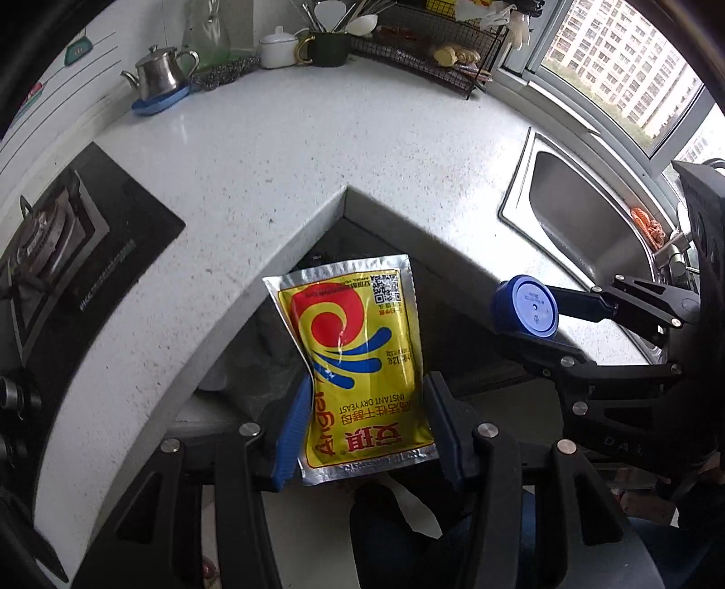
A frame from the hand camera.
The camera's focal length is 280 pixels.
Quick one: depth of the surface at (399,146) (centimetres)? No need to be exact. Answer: 30
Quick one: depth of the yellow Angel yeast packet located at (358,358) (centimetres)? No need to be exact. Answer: 11
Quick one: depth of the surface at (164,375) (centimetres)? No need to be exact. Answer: 17
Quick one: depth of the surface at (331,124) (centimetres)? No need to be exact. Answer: 30
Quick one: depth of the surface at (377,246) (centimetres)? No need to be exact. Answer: 32
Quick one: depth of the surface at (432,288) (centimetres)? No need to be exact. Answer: 33
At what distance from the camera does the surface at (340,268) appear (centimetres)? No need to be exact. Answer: 12
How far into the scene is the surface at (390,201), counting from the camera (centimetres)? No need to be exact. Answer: 26
